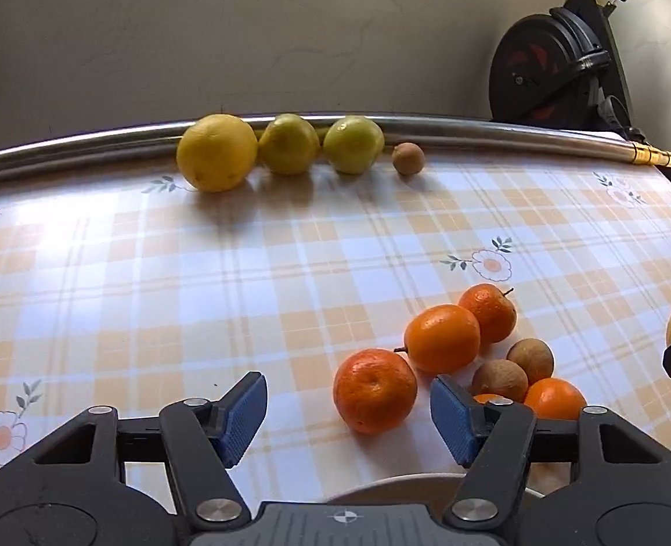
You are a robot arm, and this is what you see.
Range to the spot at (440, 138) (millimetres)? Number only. 383
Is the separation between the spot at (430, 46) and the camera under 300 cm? Yes
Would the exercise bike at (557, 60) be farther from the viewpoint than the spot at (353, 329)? Yes
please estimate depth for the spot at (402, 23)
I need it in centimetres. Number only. 122.1
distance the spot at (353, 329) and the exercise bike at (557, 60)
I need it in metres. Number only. 1.171
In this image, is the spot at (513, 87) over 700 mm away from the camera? Yes
